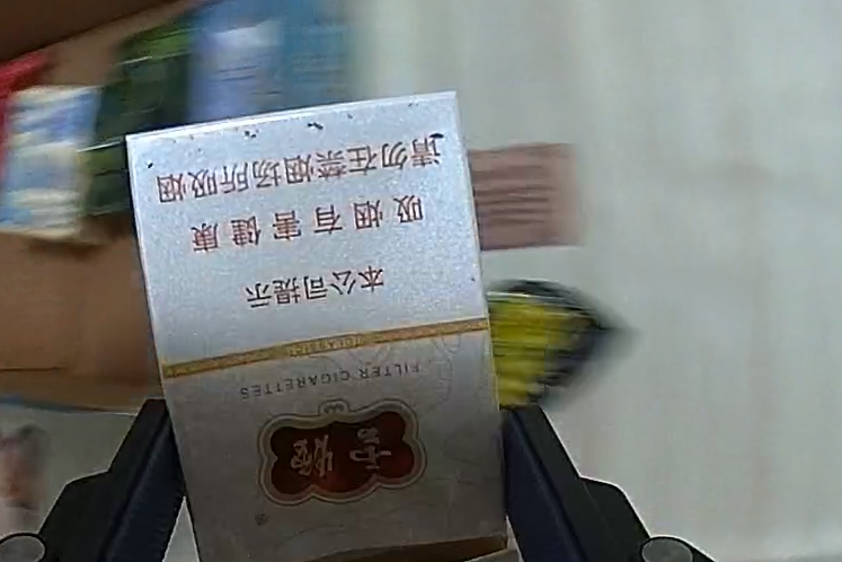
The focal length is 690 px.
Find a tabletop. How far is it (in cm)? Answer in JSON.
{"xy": [798, 151], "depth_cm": 26.1}
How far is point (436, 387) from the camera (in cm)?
11.4
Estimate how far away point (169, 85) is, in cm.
36.5
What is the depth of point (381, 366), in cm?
11.3
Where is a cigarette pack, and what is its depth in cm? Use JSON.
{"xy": [313, 309], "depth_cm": 11.3}
